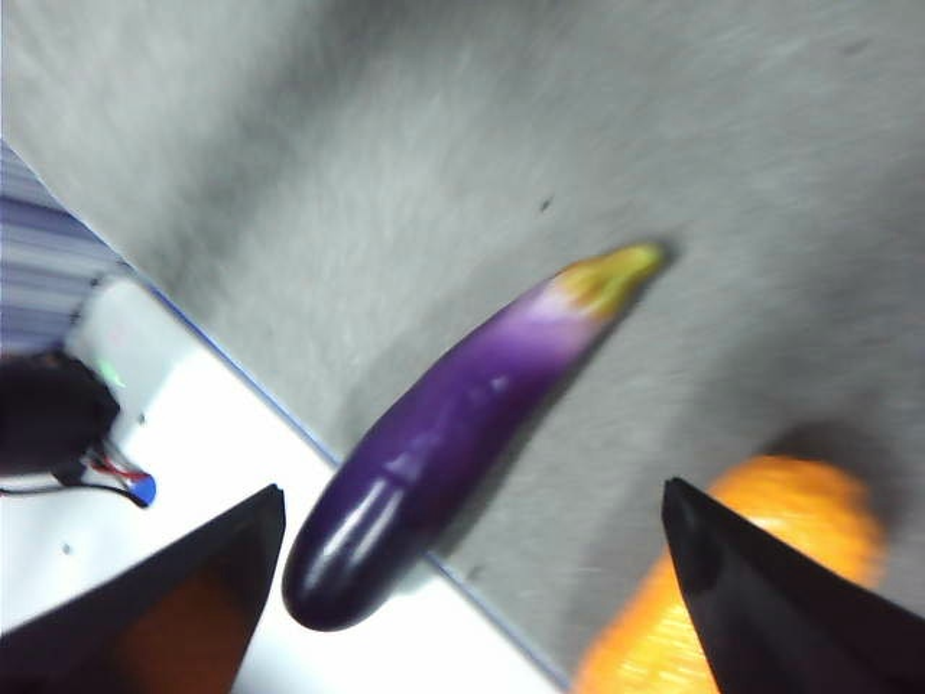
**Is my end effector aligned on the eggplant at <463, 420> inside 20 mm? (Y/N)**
N

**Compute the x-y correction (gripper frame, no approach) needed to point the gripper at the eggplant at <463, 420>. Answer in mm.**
Go 5 mm left and 40 mm down.

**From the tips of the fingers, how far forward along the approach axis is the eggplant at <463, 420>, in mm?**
Still 108 mm.

